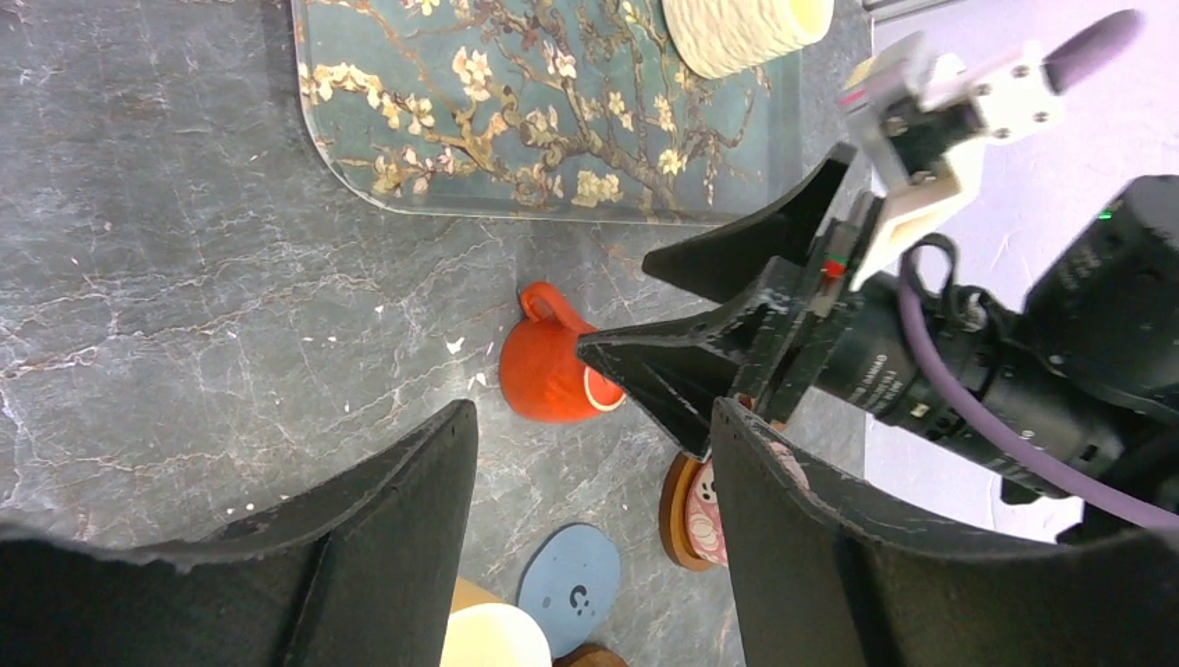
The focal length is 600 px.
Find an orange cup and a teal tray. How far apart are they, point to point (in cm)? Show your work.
Orange cup: at (558, 392), depth ≈ 32.1 cm
Teal tray: at (497, 107), depth ≈ 32.3 cm
Difference in the image plane ≈ 15.7 cm
Depth difference = 32.3 - 32.1 = 0.2 cm
Total distance = sqrt(difference in the image plane^2 + depth difference^2) = sqrt(15.7^2 + 0.2^2) = 15.7 cm
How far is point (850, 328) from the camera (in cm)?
22.9
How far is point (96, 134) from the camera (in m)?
0.21
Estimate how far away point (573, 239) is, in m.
0.38
